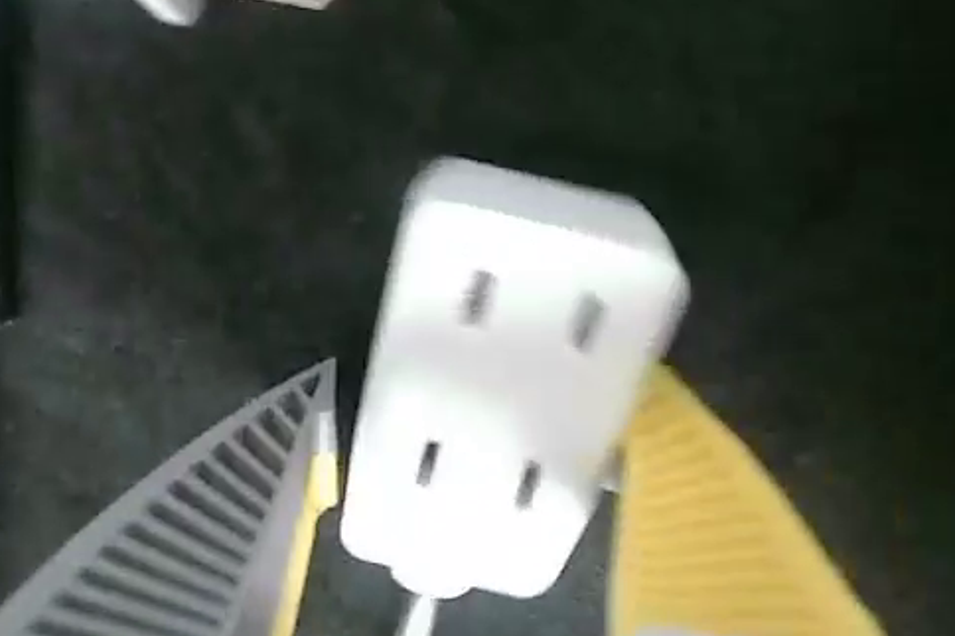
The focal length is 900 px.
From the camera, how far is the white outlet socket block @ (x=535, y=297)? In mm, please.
93 millimeters
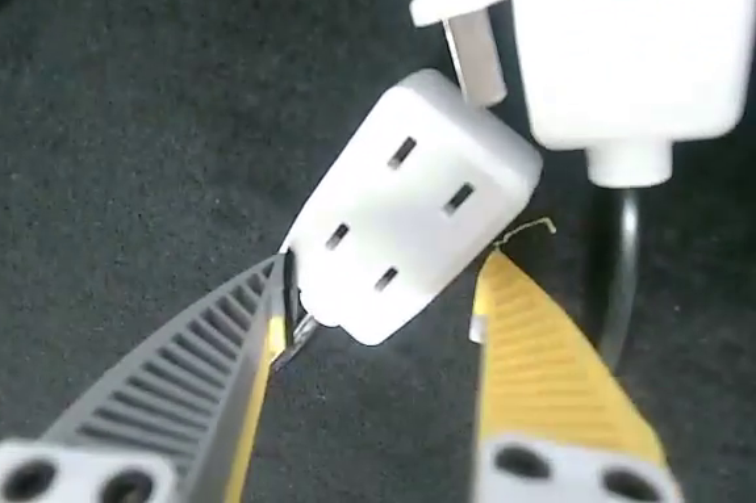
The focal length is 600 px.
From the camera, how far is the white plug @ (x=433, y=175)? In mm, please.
106 millimeters
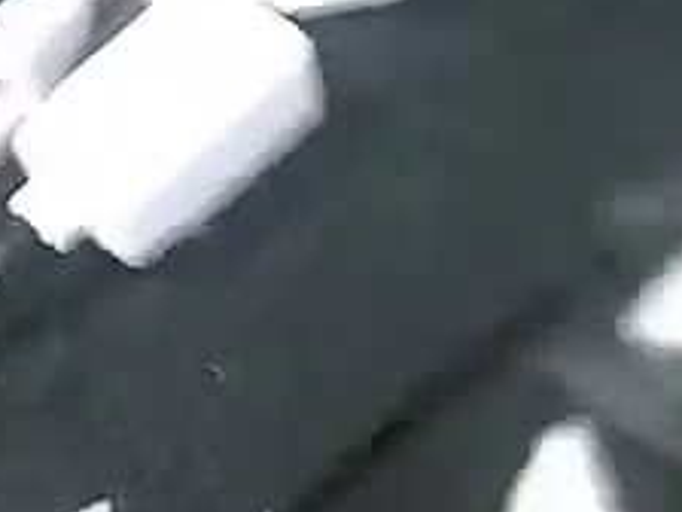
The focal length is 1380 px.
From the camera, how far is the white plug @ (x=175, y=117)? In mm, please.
252 millimeters
